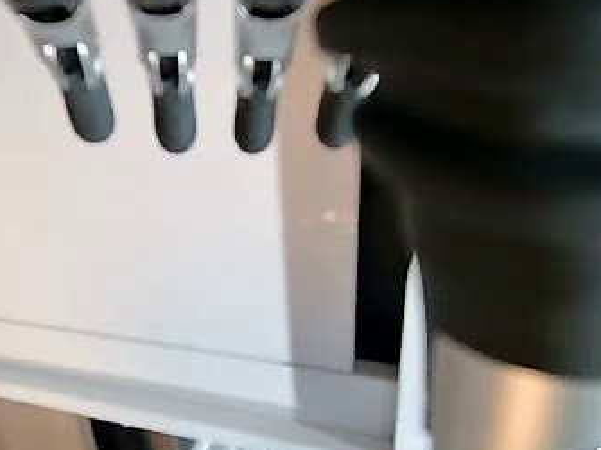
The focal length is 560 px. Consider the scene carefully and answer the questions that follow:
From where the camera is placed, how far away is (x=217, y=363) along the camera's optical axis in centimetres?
44.6

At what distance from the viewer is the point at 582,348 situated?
0.065 meters

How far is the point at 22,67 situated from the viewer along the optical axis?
394 millimetres

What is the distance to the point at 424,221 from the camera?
7.0 cm

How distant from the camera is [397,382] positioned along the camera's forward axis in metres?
0.409

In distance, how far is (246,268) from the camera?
0.408m

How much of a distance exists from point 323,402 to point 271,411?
4.7 centimetres

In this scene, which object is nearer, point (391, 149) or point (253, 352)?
point (391, 149)

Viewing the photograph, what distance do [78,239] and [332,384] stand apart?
23.2cm

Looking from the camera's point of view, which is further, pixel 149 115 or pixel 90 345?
pixel 90 345

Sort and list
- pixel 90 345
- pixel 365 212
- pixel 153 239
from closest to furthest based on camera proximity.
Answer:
pixel 365 212 → pixel 153 239 → pixel 90 345

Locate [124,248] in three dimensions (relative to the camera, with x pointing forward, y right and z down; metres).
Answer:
(0.427, -0.137, 0.018)

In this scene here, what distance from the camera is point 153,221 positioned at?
1.352 feet

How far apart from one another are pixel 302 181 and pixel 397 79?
307mm

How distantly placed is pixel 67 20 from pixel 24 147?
1.080 ft

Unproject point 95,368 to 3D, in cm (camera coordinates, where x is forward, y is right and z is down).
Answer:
(48.2, -18.6, 13.0)

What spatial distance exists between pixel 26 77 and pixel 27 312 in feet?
0.676

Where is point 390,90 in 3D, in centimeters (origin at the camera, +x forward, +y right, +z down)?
(7.0, 1.0, -1.5)

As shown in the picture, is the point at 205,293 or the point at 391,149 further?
the point at 205,293

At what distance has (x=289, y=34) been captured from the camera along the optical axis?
16.4 cm

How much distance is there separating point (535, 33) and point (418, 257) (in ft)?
0.098

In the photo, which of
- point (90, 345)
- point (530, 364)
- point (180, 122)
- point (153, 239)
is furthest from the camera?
point (90, 345)

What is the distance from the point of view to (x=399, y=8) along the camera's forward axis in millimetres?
64
